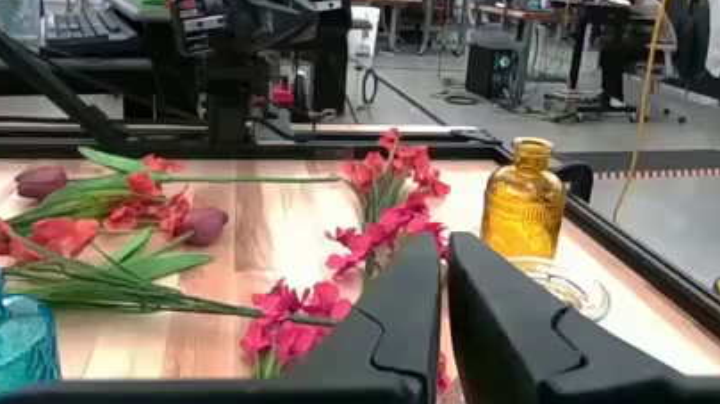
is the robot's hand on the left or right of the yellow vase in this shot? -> left
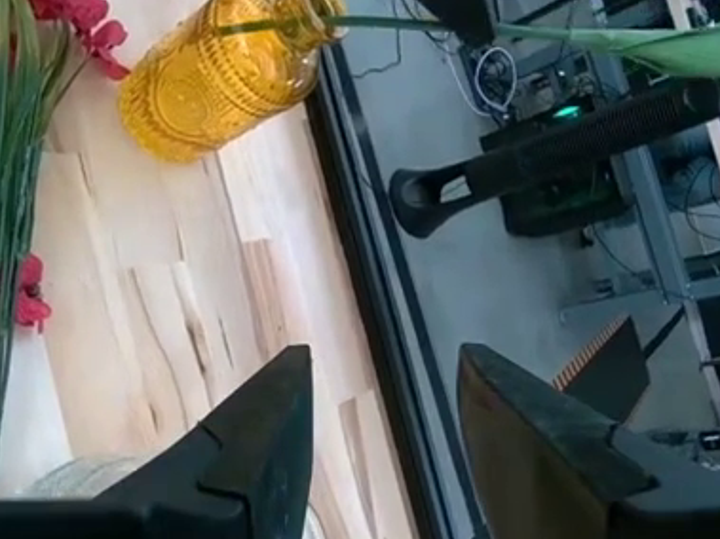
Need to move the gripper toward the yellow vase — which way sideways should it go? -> left
